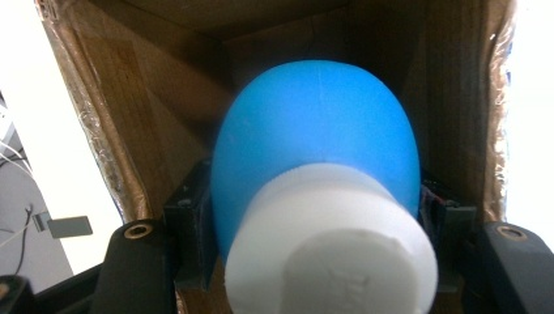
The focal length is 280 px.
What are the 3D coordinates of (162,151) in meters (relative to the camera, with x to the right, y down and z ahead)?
(-0.038, -0.002, 0.095)

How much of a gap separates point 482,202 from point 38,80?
33.5 cm

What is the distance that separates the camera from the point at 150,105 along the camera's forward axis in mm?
95

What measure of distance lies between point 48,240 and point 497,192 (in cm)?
140.2

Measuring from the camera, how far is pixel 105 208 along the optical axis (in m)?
0.29

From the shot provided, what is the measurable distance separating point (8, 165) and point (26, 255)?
0.37 m

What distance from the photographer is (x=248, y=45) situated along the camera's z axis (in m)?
0.21

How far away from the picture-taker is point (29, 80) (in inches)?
10.10

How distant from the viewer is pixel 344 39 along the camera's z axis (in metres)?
0.21

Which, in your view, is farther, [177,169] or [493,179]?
[177,169]

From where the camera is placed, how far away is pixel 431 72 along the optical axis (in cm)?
8.6

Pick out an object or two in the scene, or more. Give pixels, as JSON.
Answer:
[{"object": "white cap", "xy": [320, 196]}]

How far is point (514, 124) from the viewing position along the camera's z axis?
0.726 ft

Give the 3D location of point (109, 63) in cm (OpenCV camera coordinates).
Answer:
(-4.6, -2.6, 7.7)

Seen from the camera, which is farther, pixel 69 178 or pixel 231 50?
pixel 69 178

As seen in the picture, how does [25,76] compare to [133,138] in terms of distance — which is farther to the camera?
[25,76]

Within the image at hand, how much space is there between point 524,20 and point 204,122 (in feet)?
0.78

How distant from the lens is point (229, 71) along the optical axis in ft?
0.68
